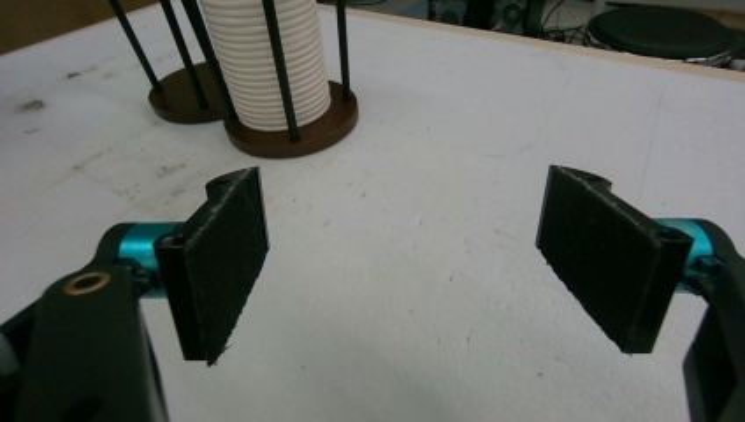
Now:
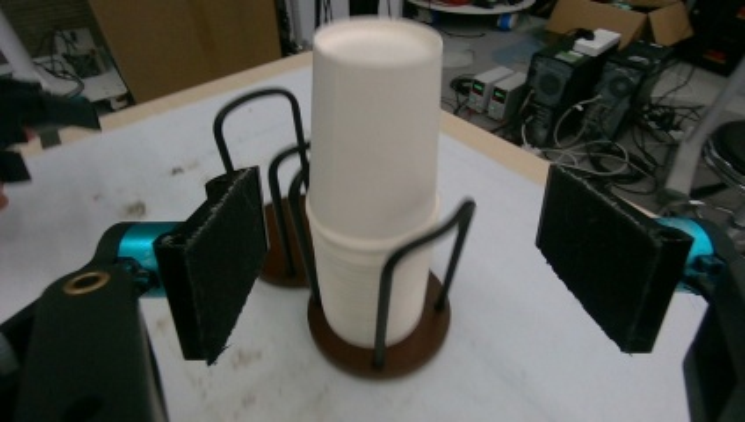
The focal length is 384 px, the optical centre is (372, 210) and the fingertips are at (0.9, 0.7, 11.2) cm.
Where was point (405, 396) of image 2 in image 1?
[325, 159]
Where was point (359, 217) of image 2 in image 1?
out of view
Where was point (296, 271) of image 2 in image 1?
[209, 104]
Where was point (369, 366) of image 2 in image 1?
[288, 141]
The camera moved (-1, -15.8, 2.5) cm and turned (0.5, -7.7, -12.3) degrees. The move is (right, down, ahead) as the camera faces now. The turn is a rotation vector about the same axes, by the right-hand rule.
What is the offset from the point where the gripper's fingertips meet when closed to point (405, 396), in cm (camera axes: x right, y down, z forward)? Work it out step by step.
Match in image 1: (325, 159)
Lens distortion: small
Corrected for the turn = (325, 159) rotated by (-0.5, 7.7, 12.3) degrees = (388, 159)
Parallax in y = 159 - 396 = -237 px
Pixels from centre = 159 - 210 = -51 px
Depth = (focal length · move down - pixels from centre · move ahead) / parallax = (384 · (-15.8) - (-51) · 2.5) / (-237) = (-6067.2 - (-127.5)) / (-237) = -5939.7 / (-237) = 25.1 cm
Right of the camera = (x - centre x) · depth / focal length = (405 - 372) · 25.1 / 384 = 2.2 cm
Down from the camera = (y - centre y) · depth / focal length = (396 - 210) · 25.1 / 384 = 12.2 cm
From the fingertips = (right, down, depth) - fingertips = (2.2, 12.2, 25.1) - (0.9, 0.7, 11.2) = (1.3, 11.5, 13.9) cm
If I closed now, would that point be between the fingertips? no
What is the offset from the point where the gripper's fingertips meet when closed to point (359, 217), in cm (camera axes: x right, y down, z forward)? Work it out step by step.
Match in image 1: out of view, so can't triangulate
Estimated depth ≈ 18.3 cm
Right of the camera = (x - centre x) · depth / focal length = (359 - 372) · 18.3 / 384 = -0.6 cm
Down from the camera = (y - centre y) · depth / focal length = (217 - 210) · 18.3 / 384 = 0.3 cm
From the fingertips = (right, down, depth) - fingertips = (-0.6, 0.3, 18.3) - (0.9, 0.7, 11.2) = (-1.5, -0.4, 7.1) cm
If I closed now, would that point be between the fingertips? no
